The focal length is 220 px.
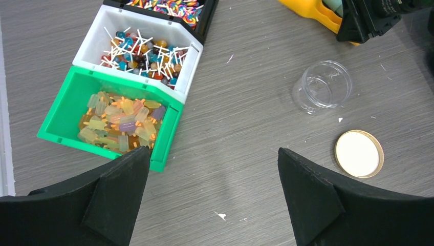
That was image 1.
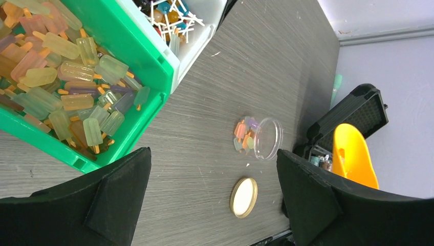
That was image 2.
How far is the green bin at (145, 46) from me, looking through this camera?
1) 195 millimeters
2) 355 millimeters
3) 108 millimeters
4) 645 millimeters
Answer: 1
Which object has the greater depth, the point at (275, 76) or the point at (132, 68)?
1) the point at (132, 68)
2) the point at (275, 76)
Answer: 2
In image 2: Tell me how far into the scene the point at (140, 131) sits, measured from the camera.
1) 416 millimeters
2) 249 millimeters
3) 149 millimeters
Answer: 2
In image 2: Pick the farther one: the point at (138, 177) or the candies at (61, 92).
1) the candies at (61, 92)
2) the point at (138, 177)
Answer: 1
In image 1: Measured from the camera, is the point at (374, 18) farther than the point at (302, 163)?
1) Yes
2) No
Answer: 1
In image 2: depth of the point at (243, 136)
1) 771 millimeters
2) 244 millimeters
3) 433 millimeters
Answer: 3
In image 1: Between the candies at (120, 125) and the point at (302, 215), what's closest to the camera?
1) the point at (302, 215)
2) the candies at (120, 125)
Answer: 1
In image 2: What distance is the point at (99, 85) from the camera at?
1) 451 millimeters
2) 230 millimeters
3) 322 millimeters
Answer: 2
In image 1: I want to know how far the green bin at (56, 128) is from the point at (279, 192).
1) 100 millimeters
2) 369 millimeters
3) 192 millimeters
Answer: 2
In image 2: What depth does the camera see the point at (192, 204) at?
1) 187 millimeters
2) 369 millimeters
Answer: 2
